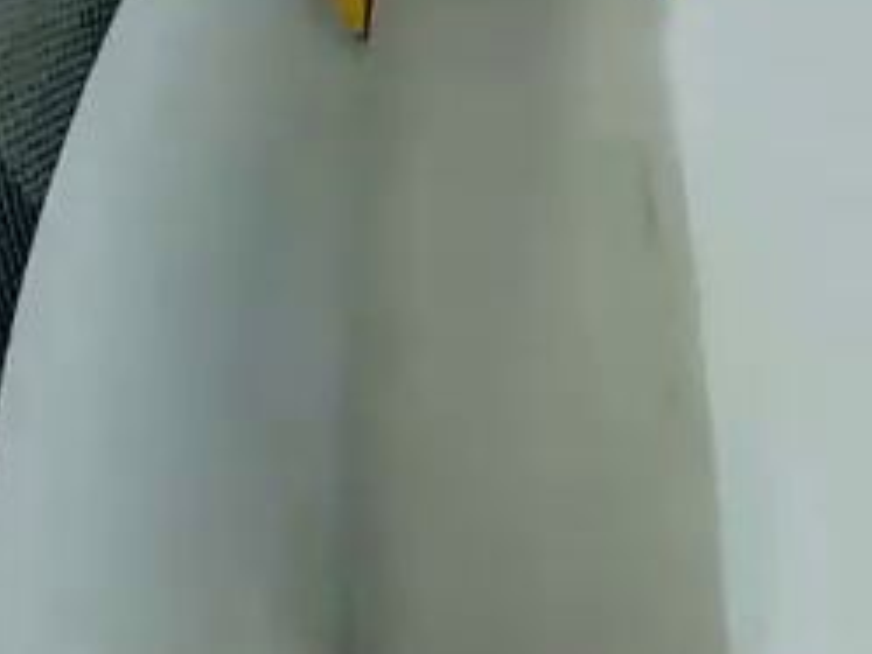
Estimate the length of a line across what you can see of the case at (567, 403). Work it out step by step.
Physical span ≈ 5.4 cm
Opposite edges: (355, 403), (709, 403)
Apparent span = 709 − 355 = 354 px
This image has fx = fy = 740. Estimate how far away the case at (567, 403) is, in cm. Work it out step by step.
Distance = focal length × physical span / apparent span = 740 × 5.4 / 354 = 11.3 cm
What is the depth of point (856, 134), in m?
0.158
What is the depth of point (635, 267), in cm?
11.3
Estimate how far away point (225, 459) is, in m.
0.134
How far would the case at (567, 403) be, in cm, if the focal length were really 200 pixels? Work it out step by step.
Distance = focal length × physical span / apparent span = 200 × 5.4 / 354 = 3.1 cm
